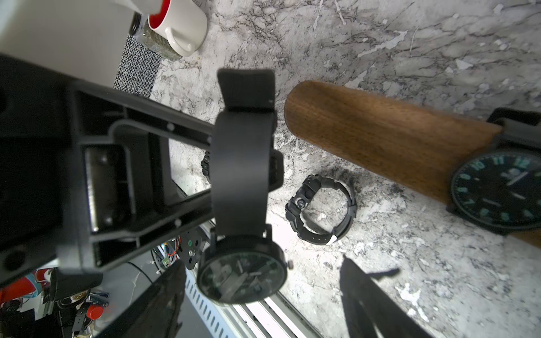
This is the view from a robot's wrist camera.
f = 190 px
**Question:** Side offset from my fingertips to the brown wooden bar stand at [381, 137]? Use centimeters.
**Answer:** Right: 8.2 centimeters

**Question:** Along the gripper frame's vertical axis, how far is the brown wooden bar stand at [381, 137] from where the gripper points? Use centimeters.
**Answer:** Up: 4.4 centimeters

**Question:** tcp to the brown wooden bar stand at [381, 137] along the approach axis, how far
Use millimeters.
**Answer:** Approximately 65 millimeters

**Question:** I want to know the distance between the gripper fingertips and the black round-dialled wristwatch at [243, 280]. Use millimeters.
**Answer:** Approximately 13 millimeters

